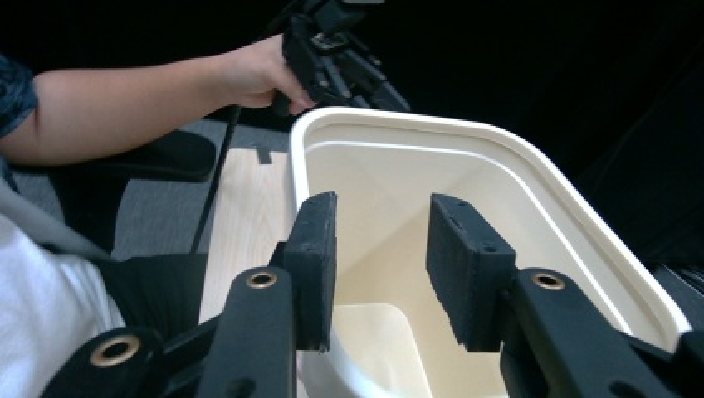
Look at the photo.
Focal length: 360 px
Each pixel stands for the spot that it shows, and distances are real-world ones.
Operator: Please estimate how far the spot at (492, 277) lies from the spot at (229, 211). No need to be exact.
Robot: ~494 millimeters
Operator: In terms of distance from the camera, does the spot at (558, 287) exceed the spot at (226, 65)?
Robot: no
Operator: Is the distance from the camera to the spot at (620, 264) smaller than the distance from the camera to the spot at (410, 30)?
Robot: yes
